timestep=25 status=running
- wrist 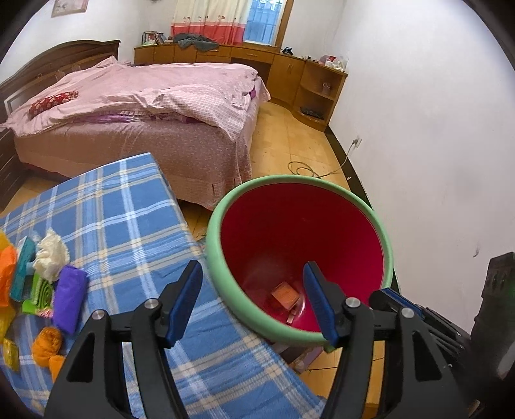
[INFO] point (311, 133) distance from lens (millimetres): 2077
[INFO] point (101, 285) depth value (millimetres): 155
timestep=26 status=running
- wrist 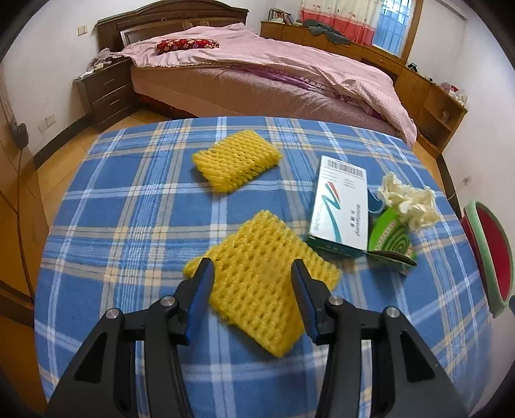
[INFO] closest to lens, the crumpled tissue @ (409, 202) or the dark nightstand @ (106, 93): crumpled tissue
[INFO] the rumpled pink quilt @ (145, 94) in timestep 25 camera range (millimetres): 639
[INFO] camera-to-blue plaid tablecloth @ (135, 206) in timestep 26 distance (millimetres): 157
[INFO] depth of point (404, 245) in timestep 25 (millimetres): 794
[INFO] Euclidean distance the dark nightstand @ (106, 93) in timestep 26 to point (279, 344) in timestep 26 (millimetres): 1728
